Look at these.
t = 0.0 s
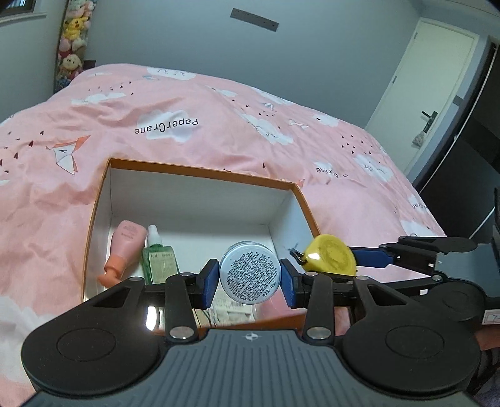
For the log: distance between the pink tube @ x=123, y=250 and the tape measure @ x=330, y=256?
24.3 centimeters
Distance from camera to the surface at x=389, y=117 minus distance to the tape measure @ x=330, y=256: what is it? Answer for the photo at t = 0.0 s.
193.9 centimeters
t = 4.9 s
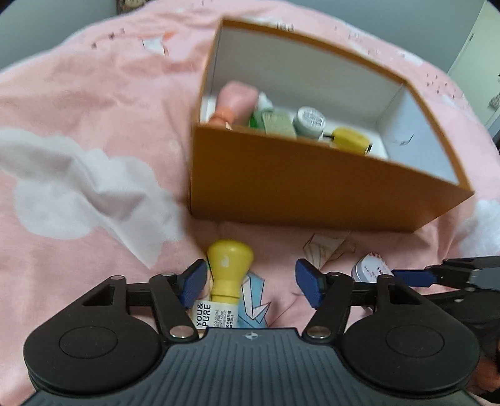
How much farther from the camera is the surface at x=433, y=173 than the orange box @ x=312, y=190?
6.6 centimeters
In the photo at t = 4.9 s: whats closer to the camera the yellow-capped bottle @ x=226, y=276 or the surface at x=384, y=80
the yellow-capped bottle @ x=226, y=276
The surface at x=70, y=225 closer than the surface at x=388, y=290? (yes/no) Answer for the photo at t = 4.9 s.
no
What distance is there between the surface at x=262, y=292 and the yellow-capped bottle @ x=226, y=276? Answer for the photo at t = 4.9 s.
4.1 centimeters
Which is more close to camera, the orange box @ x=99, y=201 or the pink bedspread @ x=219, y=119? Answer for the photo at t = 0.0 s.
the orange box
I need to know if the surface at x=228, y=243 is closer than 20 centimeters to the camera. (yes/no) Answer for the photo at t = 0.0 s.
no
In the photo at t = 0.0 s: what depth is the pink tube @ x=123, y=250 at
26.5 centimeters
